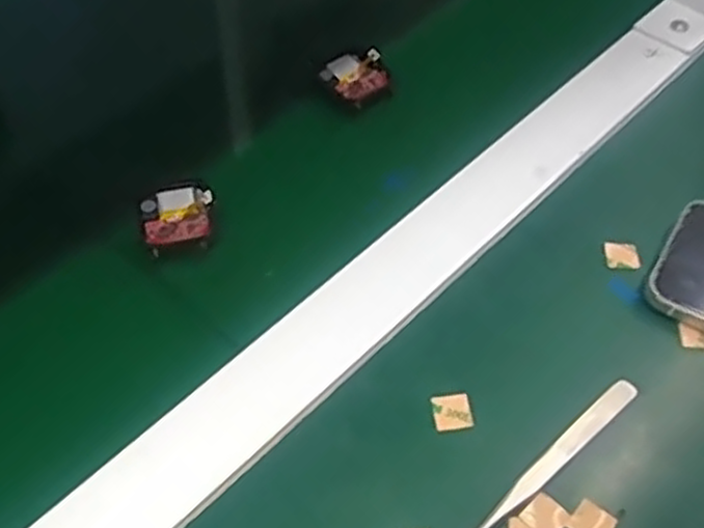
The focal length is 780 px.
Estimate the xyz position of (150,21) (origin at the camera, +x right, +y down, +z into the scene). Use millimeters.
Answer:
(-277, -326, 1100)

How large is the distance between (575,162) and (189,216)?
0.202 m

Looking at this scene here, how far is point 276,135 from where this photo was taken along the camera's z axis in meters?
1.012

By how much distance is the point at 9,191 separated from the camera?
1125 mm

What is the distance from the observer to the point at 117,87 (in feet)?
3.731

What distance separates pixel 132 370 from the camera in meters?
1.217

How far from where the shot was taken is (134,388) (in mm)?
1216

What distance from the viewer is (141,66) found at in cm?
113.4

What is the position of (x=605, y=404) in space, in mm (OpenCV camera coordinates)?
(106, 60, 329)

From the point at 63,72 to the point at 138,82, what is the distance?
10.1 cm

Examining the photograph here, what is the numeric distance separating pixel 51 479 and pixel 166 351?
26.8 centimetres

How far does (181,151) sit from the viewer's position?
120.9 cm

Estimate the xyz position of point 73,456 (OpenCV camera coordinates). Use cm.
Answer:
(-41.7, 28.8, 113.1)

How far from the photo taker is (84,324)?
1192mm

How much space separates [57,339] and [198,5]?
0.520 metres

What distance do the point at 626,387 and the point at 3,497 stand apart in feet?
3.087

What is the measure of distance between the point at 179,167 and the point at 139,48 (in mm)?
183

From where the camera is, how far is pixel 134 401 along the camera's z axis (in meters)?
1.207
